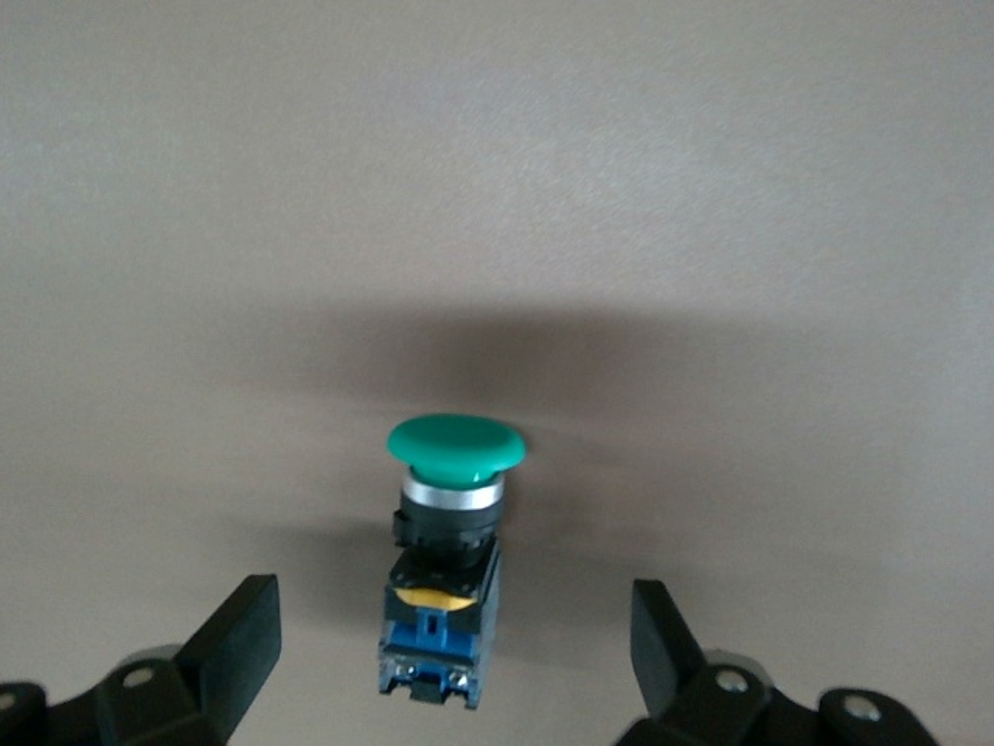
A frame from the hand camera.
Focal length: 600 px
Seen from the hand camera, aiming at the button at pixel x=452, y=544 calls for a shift up.
